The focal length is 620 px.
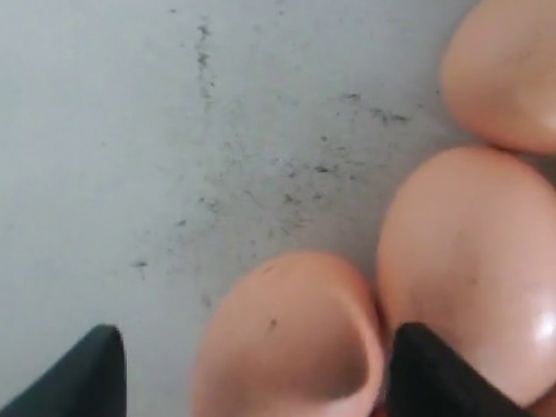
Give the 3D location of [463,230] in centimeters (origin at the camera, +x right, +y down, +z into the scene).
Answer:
(3.6, 0.4, 12.1)

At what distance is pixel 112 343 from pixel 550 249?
0.082 m

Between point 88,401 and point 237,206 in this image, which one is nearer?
point 88,401

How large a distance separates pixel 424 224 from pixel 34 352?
0.124m

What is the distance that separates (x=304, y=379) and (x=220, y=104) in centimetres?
7.6

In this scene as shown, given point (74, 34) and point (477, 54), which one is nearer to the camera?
point (477, 54)

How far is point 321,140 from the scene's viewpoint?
16.2 centimetres

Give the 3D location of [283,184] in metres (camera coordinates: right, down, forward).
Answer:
(0.001, -0.007, 0.165)

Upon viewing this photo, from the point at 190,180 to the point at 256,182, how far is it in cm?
1.8

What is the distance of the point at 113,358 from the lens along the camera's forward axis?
0.102m

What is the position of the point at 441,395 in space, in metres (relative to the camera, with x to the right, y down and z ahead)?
(0.024, 0.027, 0.093)

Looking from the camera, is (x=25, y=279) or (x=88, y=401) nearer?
(x=88, y=401)

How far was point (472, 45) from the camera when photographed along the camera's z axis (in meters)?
0.119

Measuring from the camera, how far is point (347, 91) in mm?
159

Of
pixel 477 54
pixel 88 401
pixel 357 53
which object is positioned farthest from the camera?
pixel 357 53

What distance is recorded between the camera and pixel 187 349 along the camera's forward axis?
0.578ft

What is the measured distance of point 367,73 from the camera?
0.157m

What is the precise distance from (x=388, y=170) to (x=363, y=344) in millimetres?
52

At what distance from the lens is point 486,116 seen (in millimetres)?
126

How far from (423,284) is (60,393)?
7.1 cm

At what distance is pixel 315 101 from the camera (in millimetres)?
160

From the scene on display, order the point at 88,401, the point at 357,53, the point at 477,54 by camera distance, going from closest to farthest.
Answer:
the point at 88,401 → the point at 477,54 → the point at 357,53

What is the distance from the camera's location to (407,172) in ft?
0.524
